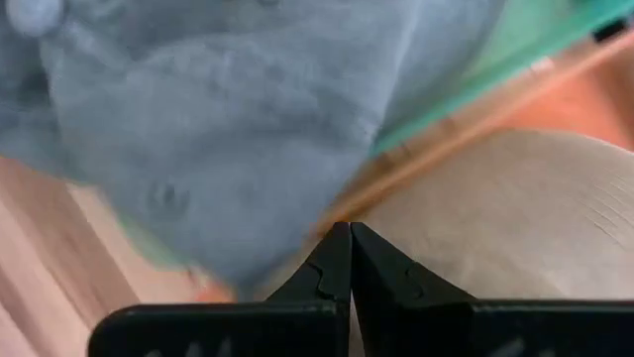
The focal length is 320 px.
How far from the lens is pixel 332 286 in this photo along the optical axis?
64mm

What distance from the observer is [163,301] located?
21.3 centimetres

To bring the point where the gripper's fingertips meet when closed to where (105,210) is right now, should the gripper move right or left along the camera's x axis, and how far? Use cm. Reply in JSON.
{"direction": "left", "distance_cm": 15.1}

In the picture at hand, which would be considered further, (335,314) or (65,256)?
(65,256)

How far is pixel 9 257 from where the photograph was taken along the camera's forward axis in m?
0.216

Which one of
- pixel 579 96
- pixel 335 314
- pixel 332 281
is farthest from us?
pixel 579 96

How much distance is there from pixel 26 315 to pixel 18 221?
6.6 centimetres

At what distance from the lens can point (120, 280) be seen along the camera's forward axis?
21.3 centimetres

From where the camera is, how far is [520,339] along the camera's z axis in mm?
37

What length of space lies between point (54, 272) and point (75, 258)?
1.9 cm

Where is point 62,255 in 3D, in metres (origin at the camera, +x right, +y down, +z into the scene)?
(-0.174, 0.051, 0.214)

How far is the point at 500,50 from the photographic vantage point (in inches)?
6.74

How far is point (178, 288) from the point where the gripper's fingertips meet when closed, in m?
0.156

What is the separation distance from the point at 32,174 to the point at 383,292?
0.248 meters

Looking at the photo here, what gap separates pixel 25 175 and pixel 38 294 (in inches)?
3.21

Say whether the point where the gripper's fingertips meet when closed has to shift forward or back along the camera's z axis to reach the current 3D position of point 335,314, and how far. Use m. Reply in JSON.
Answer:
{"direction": "back", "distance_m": 0.074}

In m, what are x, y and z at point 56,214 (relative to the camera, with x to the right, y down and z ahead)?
(-0.175, 0.023, 0.211)

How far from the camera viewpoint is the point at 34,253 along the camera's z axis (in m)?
0.215

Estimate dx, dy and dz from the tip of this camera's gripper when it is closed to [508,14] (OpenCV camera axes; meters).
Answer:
(0.089, -0.107, 0.062)

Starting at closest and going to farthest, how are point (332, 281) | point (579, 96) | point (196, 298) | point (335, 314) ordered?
point (335, 314)
point (332, 281)
point (579, 96)
point (196, 298)

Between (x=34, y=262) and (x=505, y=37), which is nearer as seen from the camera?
(x=505, y=37)

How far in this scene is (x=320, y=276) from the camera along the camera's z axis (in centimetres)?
6.8

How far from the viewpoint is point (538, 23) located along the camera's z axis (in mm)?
171

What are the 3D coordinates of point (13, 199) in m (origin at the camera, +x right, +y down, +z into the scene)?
(-0.204, 0.014, 0.211)

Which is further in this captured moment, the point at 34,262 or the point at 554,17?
the point at 34,262

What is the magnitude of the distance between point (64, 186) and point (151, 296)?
9.1 cm

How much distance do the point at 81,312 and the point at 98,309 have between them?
1.3 cm
